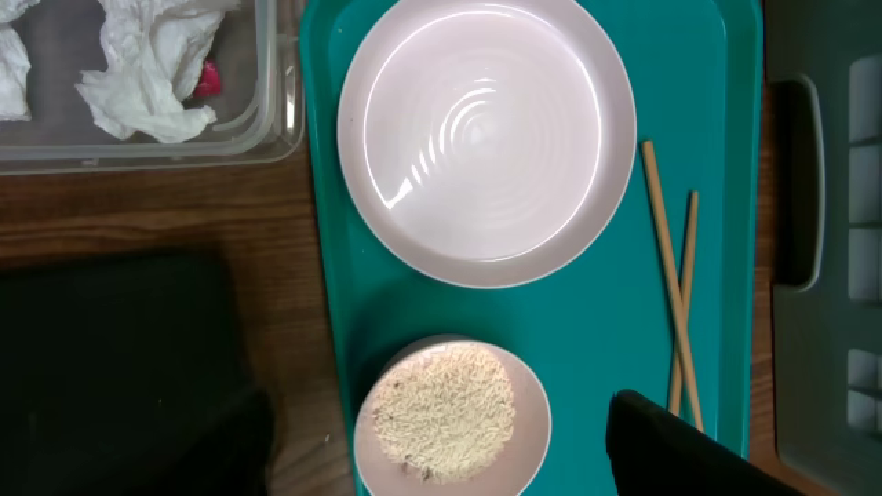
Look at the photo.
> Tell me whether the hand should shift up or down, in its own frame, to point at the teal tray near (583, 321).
down
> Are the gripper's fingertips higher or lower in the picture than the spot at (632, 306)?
lower
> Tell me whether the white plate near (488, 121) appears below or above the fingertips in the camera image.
above
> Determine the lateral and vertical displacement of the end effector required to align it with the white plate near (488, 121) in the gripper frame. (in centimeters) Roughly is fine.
3 cm right and 2 cm up
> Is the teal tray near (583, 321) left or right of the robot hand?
right
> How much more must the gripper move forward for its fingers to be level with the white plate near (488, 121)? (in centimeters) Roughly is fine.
22 cm
